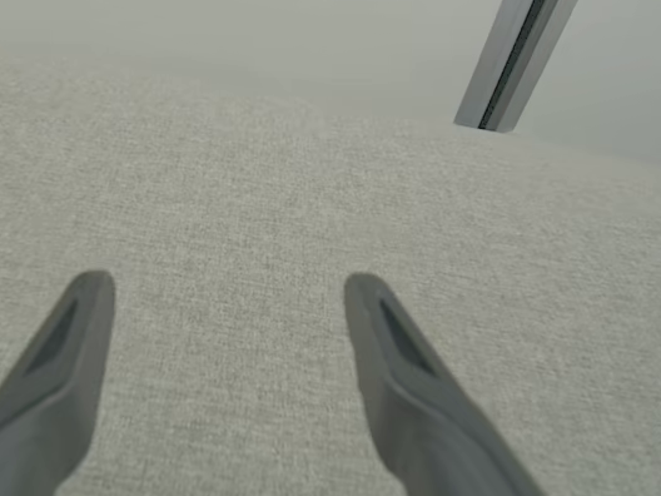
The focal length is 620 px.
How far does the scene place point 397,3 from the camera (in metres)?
0.621

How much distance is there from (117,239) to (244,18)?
1.511 ft

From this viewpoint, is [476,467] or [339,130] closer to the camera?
[476,467]

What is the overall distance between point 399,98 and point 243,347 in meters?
0.538

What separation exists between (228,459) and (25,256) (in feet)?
0.333

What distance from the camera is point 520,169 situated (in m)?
0.351

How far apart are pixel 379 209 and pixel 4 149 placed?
166 millimetres

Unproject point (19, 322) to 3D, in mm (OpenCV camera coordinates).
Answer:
(-93, 22, 177)

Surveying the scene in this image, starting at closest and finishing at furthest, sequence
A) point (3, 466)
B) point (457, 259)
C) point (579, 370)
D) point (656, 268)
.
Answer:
1. point (3, 466)
2. point (579, 370)
3. point (457, 259)
4. point (656, 268)

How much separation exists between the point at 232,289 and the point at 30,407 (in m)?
0.138

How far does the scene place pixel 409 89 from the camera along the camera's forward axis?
0.677m

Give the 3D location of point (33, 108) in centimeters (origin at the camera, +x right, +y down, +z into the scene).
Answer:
(-14.8, -7.1, 29.3)

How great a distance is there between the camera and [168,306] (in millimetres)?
196

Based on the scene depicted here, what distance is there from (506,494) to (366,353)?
29 mm

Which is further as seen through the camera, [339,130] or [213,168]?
[339,130]

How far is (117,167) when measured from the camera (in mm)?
258

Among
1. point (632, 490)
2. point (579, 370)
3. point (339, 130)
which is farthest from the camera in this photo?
point (339, 130)

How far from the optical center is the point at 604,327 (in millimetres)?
241

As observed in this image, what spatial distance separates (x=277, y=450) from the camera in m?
0.164

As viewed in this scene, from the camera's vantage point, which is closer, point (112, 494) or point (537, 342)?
point (112, 494)

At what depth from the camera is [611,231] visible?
307mm

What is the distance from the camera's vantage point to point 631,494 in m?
0.183

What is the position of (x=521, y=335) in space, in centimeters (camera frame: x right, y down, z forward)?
(6.6, 3.0, 22.6)
